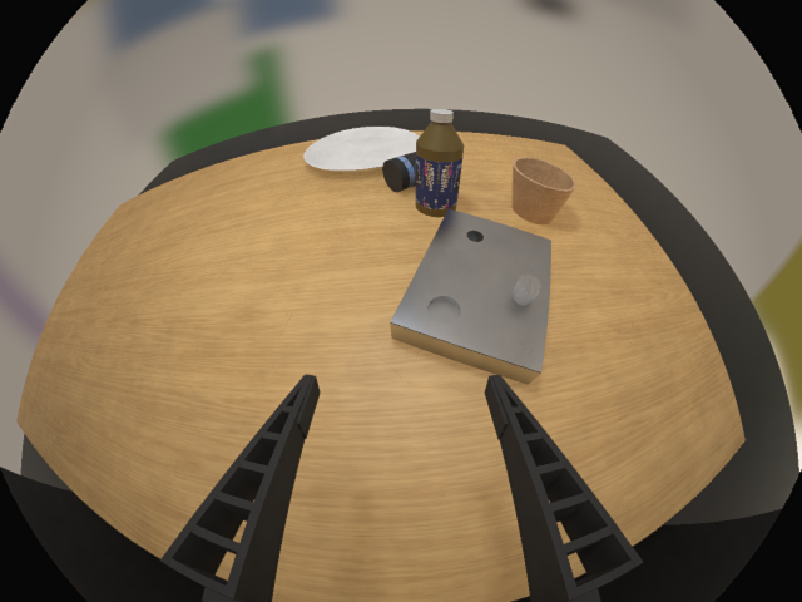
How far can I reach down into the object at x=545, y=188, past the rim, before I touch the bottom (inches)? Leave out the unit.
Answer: 3.0
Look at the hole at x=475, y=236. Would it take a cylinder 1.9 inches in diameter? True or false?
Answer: False
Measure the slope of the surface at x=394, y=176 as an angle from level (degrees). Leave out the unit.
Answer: 89
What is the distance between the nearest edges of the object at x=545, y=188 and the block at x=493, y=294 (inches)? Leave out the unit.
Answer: 2.7
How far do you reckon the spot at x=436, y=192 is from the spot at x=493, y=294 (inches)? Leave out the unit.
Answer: 7.1
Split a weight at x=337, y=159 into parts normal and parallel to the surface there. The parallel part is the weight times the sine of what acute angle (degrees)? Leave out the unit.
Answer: 0
